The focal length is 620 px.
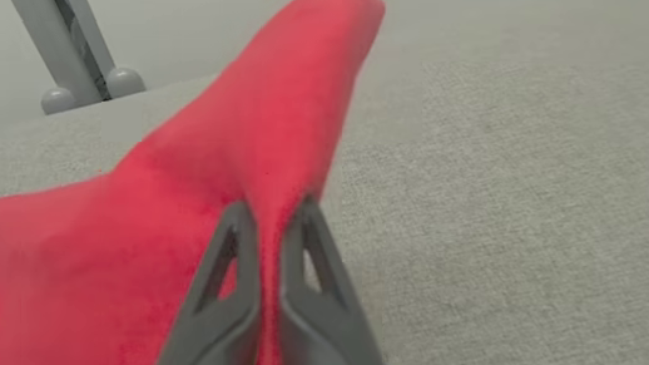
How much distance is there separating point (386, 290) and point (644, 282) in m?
0.09

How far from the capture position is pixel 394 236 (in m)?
0.25

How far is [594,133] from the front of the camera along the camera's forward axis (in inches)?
11.30

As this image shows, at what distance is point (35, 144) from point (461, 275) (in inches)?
9.86

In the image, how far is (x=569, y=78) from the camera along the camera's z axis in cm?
32.2

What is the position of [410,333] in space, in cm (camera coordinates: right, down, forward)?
(2.9, 5.2, 21.9)

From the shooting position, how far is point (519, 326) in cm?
21.8

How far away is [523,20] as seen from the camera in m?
0.38

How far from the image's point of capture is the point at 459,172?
0.28 metres

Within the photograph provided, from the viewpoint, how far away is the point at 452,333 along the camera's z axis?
0.22 metres

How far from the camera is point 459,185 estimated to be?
0.27 meters

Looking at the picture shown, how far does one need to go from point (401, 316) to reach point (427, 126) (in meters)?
0.11

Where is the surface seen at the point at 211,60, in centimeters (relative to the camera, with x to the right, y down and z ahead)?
(-12.5, -13.4, 66.6)

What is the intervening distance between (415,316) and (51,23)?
0.54 meters

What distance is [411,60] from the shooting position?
14.02 inches

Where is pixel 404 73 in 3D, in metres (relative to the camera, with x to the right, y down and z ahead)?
(0.043, -0.060, 0.346)
